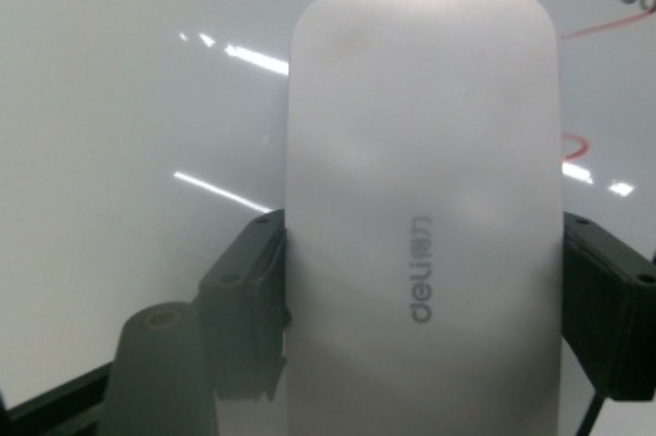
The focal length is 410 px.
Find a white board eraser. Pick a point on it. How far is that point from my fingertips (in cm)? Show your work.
Where the fingertips would meet: pixel (412, 234), depth ≈ 11.2 cm
White board eraser: pixel (426, 210), depth ≈ 8.5 cm
Ahead = object depth - fingertip depth = 8.5 - 11.2 = -2.7 cm
Right of the fingertips ≈ 0.1 cm
Down from the fingertips ≈ -0.7 cm
Distance = √(ahead² + right² + down²) = √((-2.7)² + 0.1² + (-0.7)²) = 2.8 cm
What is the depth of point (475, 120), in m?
0.09
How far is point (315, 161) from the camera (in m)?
0.09
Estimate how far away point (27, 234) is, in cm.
13.3
